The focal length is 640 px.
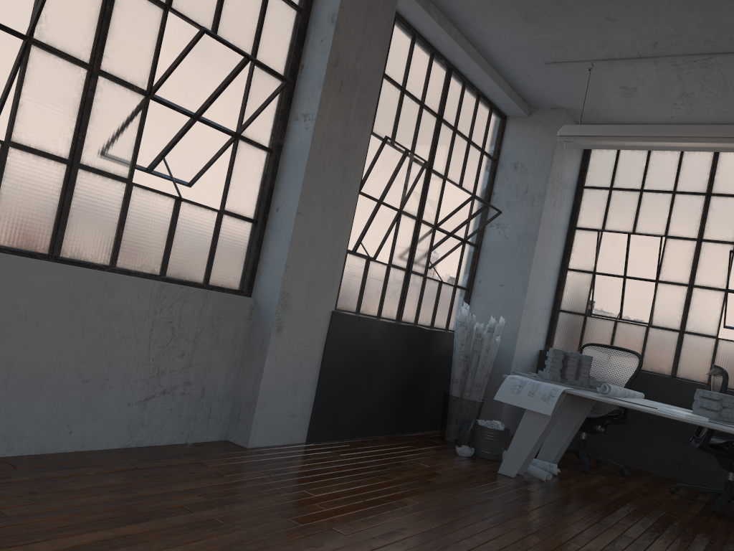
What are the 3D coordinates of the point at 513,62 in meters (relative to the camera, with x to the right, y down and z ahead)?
(1.25, -1.96, 5.41)

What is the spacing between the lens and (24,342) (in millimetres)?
2815

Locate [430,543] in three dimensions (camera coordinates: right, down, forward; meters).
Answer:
(0.28, 1.12, 2.83)

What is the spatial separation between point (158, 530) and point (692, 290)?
17.9ft

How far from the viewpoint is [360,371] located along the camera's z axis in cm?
464

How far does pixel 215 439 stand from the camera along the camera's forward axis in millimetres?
3838

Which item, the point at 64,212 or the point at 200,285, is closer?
the point at 64,212

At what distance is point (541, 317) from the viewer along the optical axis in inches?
259

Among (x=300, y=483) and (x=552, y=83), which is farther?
(x=552, y=83)

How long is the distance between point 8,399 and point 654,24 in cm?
450

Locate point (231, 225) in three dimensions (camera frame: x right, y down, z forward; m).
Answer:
(-0.81, -0.40, 3.78)

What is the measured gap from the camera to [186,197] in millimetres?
16895

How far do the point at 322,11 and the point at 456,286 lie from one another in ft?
9.99

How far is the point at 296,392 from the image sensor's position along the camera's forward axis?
13.5ft

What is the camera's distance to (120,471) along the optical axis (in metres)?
2.94

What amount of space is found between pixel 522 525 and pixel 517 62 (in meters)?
3.80

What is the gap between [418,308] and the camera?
570cm

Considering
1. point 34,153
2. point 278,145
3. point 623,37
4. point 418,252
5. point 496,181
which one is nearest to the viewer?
point 34,153

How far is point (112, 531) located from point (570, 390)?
123 inches

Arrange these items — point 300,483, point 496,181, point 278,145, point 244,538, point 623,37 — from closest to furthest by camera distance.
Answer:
1. point 244,538
2. point 300,483
3. point 278,145
4. point 623,37
5. point 496,181

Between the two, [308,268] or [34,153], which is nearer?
[34,153]

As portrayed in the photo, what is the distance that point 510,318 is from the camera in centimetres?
620

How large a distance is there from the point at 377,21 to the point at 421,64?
1036 millimetres
